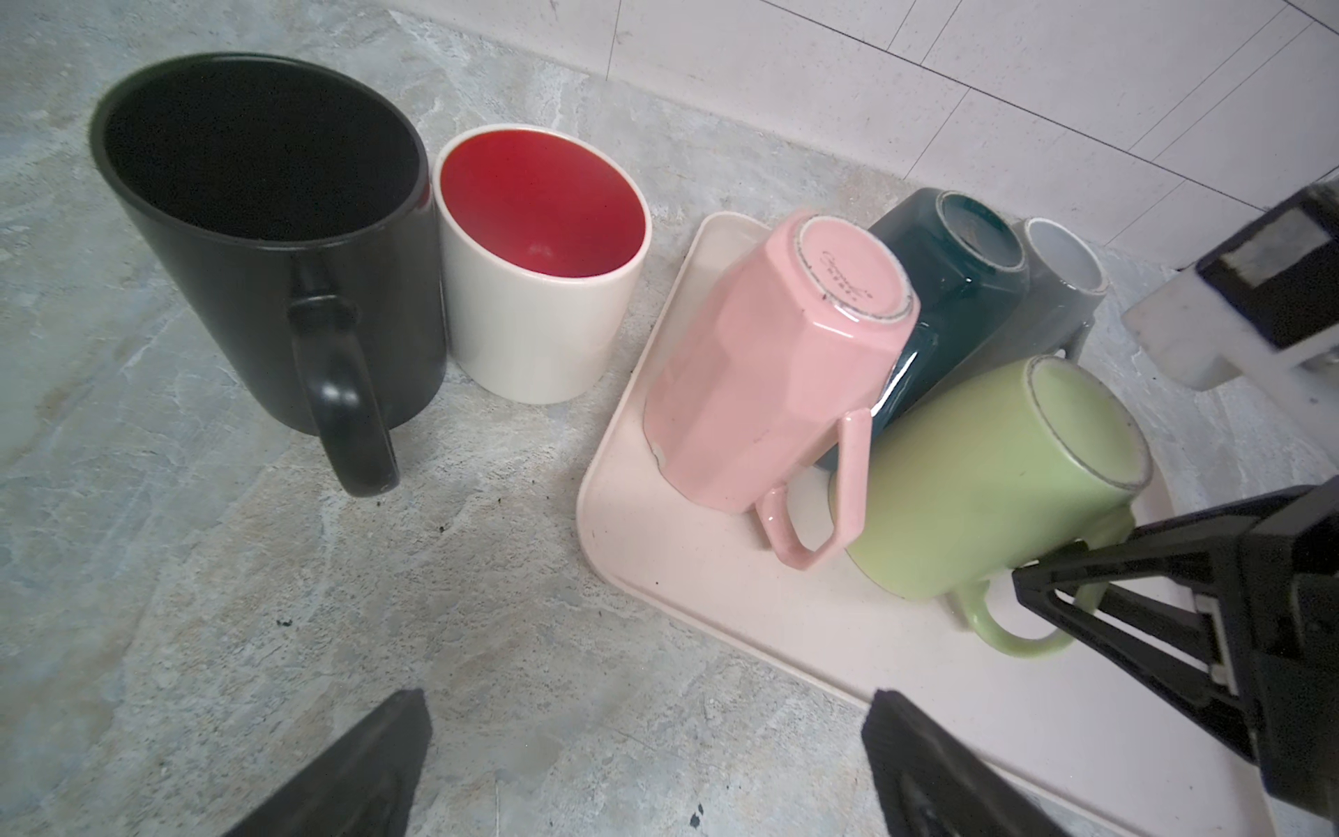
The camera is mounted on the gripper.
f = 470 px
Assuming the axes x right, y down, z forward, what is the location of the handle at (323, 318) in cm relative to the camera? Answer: -9.4, -3.5, 13.5
